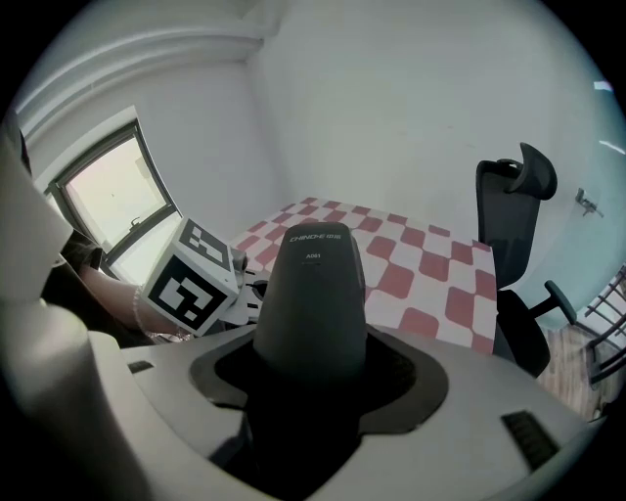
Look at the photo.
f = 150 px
distance pixel (x=264, y=250) and the handset located at (x=313, y=293)
Tell me briefly.
Answer: Roughly 41.0 cm.
whether the handset located at (x=313, y=293) is farther from the viewer than pixel (x=250, y=263)
Answer yes or no.
Answer: No
Depth-wise, pixel (x=287, y=114) or pixel (x=374, y=230): which comes first? Tell me briefly.
Answer: It looks like pixel (x=374, y=230) is nearer.
How far does pixel (x=275, y=369) lie from the point of view of this shot? Tell me briefly.
Answer: The camera is 6.3 cm from pixel (x=275, y=369).
What is the distance between the camera and pixel (x=264, y=250)? Tell me briefly.
Answer: 46.1 cm or so.
